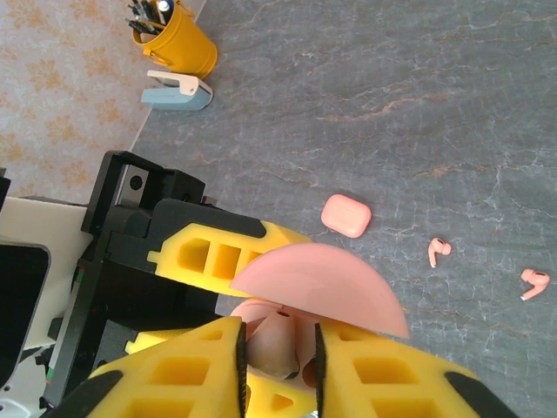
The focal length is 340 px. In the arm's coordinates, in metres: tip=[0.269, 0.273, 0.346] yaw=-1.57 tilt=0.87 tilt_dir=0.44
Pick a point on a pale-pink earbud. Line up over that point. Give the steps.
Pale-pink earbud: at (277, 341)
Spot straight below the gripper: (283, 334)
Gap right in the image ≈ 0.002 m
Gap up in the image ≈ -0.002 m
Image right, in the arm's axes = (cos(yaw), sin(yaw)) = (cos(-1.57), sin(-1.57)) = (0.001, -1.000)
Image up, in the arm's axes = (-sin(yaw), cos(yaw)) = (1.000, 0.001)
Move = gap right × image right + gap up × image up = 0.002 × (0.001, -1.000) + (-0.002) × (1.000, 0.001) = (-0.002, -0.002) m
New position = tip + move = (0.269, 0.273) + (-0.002, -0.002) = (0.267, 0.271) m
Length of the move = √((-0.002)² + (-0.002)²) = 0.003 m
Lined up already (within 0.02 m)? 0.003 < 0.02, so yes
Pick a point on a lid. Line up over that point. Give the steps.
Lid: at (318, 283)
Spot straight below the gripper: (283, 334)
Gap right in the image ≈ 0.014 m
Gap up in the image ≈ 0.012 m
Image right, in the arm's axes = (cos(yaw), sin(yaw)) = (cos(-1.57), sin(-1.57)) = (0.001, -1.000)
Image up, in the arm's axes = (-sin(yaw), cos(yaw)) = (1.000, 0.001)
Move = gap right × image right + gap up × image up = 0.014 × (0.001, -1.000) + 0.012 × (1.000, 0.001) = (0.012, -0.014) m
New position = tip + move = (0.269, 0.273) + (0.012, -0.014) = (0.281, 0.259) m
Length of the move = √(0.012² + (-0.014)²) = 0.018 m
Lined up already (within 0.02 m)? 0.018 < 0.02, so yes
